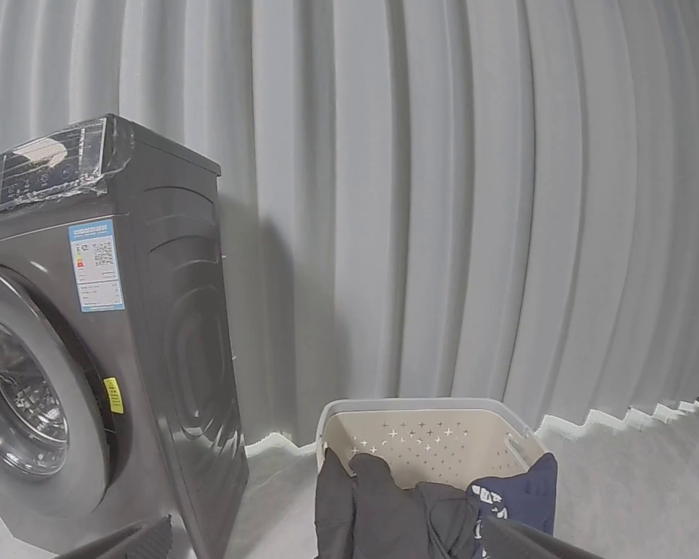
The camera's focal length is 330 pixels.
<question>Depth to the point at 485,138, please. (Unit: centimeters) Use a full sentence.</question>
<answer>From the viewpoint of this photo, the point at 485,138 is 92.7cm away.</answer>
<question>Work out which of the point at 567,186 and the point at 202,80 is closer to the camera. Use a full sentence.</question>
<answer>Between the point at 567,186 and the point at 202,80, the one more in the foreground is the point at 202,80.</answer>
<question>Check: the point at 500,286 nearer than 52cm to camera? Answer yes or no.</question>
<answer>No</answer>
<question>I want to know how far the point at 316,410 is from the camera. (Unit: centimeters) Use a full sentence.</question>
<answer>The scene depth at the point at 316,410 is 97.8cm.</answer>
